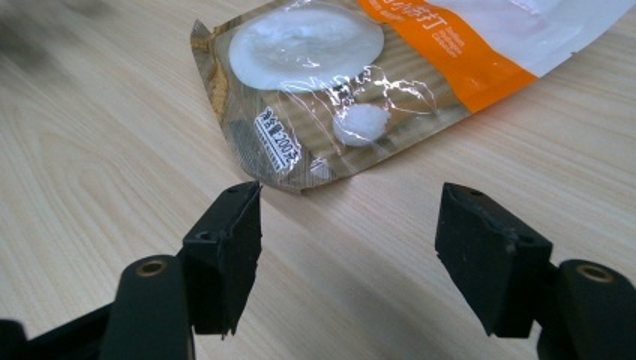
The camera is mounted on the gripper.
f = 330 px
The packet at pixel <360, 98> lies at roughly 159 millimeters from the camera.
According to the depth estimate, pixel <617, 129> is 149 millimeters from the camera.
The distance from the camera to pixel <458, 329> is 119 millimeters.
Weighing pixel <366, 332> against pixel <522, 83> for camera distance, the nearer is pixel <366, 332>.
